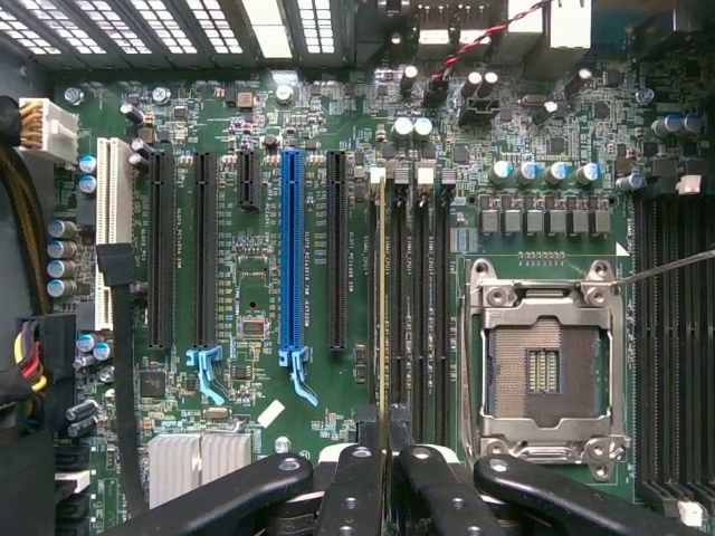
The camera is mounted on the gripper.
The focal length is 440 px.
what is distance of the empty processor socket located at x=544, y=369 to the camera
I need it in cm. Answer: Roughly 20.4cm
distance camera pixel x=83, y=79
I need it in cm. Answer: Roughly 21.0cm
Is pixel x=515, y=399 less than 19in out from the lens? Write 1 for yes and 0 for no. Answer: 1
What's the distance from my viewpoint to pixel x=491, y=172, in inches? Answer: Roughly 8.0in
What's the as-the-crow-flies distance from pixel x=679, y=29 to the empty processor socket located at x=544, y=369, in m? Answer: Roughly 0.157m
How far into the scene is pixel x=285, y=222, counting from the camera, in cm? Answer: Roughly 20.1cm
